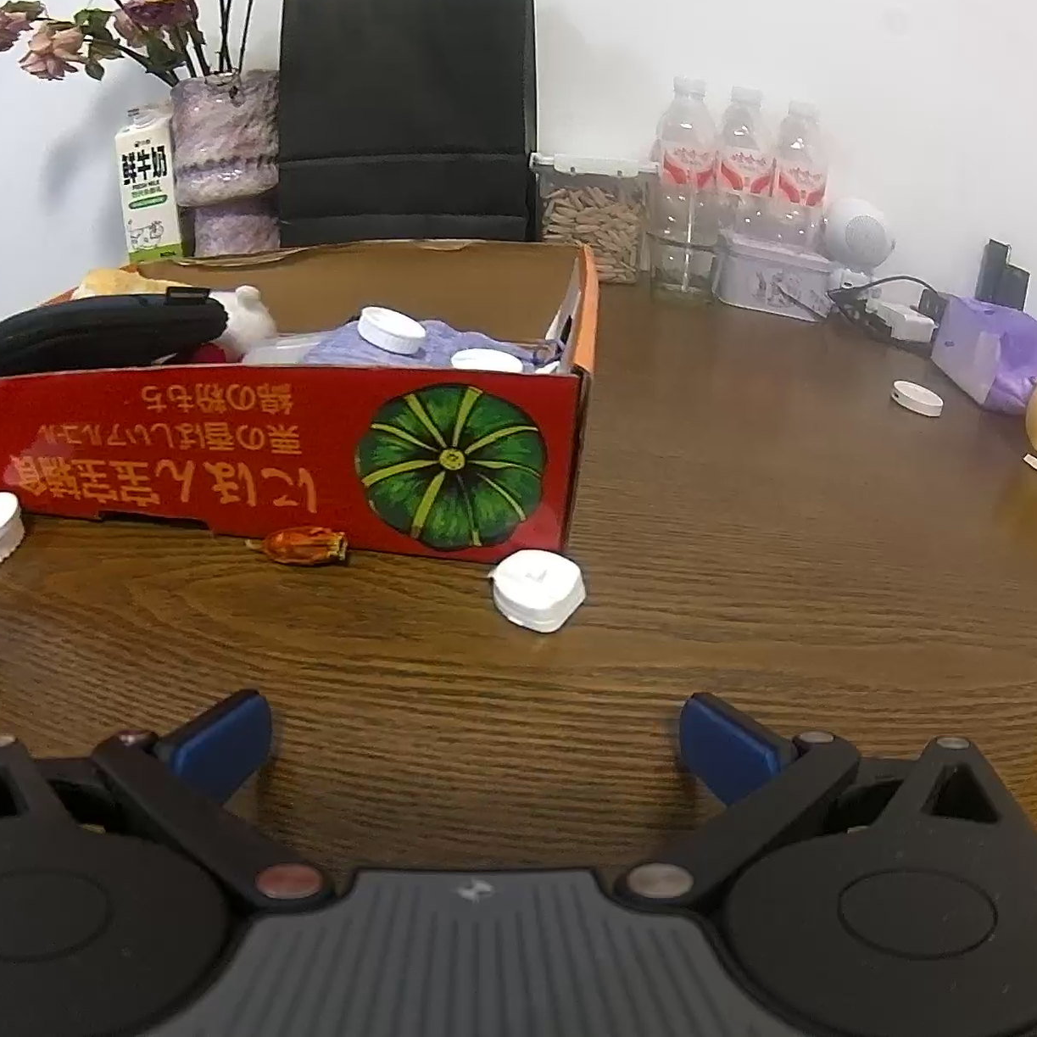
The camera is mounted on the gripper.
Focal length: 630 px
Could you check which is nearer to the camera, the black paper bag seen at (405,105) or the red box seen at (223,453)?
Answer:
red box
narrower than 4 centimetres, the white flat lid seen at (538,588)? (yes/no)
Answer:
yes
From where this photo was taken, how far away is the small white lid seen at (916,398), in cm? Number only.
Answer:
35.2
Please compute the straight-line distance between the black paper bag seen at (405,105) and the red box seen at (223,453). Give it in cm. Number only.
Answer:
48.4
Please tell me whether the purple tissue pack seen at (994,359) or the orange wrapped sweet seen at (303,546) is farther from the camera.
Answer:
purple tissue pack
